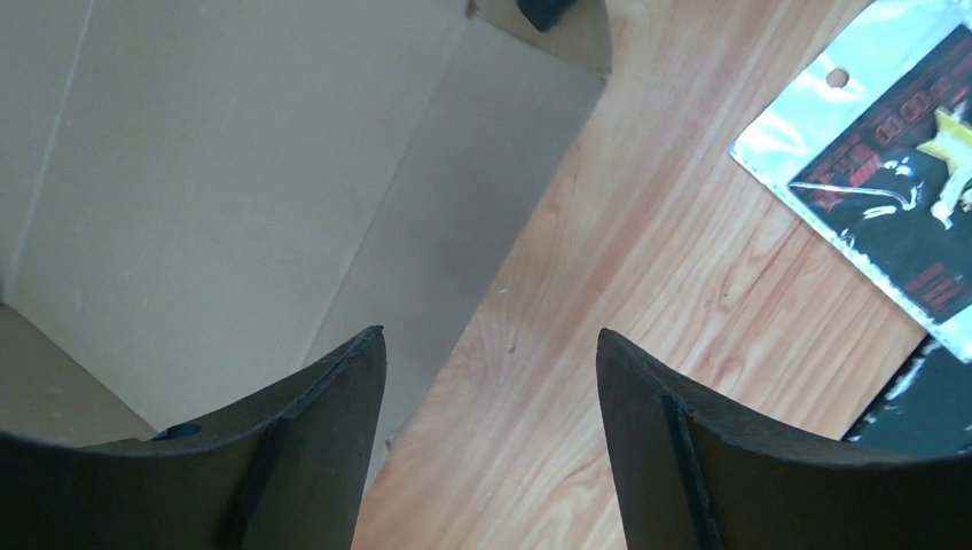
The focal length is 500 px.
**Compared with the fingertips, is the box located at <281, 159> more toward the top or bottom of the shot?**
The box located at <281, 159> is nearer the top of the shot than the fingertips.

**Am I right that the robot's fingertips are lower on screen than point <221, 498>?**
No.

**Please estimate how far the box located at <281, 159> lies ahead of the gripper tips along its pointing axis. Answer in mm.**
About 112 millimetres, forward only.

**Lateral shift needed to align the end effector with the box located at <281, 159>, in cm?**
Should be 10.1 centimetres to the left.

